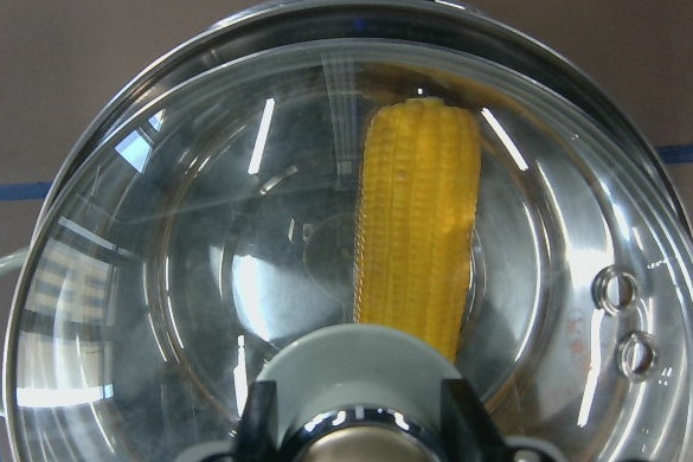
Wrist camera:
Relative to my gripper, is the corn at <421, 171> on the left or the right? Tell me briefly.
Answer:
Going by the photo, right.
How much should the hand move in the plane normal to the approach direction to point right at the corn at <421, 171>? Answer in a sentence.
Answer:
Shift 2.9 centimetres right and 6.8 centimetres up.
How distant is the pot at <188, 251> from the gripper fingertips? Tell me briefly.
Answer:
Approximately 12.5 centimetres.
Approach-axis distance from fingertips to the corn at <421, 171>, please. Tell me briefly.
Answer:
6.6 centimetres in the pointing direction.
